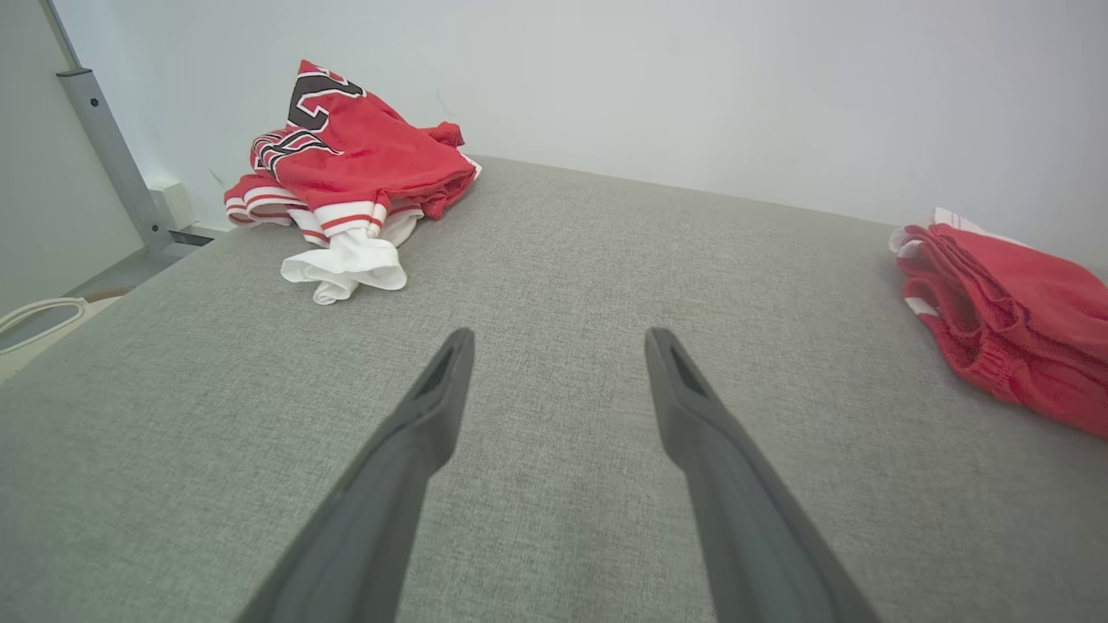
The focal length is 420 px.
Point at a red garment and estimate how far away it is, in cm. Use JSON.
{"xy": [348, 157], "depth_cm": 30.2}
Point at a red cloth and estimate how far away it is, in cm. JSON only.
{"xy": [1014, 318], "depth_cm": 20.9}
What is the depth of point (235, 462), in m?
0.18
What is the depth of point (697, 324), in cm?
24.7
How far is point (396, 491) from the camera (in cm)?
6.8
